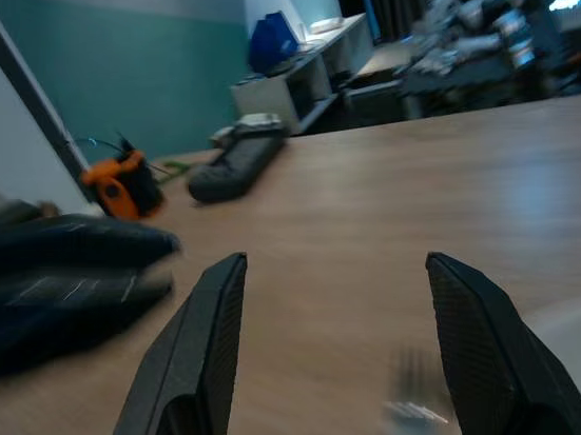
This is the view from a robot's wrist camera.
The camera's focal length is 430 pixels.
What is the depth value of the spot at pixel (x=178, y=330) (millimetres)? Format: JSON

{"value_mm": 77}

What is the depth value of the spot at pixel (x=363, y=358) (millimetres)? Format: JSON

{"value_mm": 257}

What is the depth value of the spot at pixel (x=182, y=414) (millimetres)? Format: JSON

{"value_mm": 67}

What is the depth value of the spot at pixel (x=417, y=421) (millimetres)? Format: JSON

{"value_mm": 213}

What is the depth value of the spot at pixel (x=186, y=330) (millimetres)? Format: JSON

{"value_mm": 77}

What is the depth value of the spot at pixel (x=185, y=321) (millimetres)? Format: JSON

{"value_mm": 79}

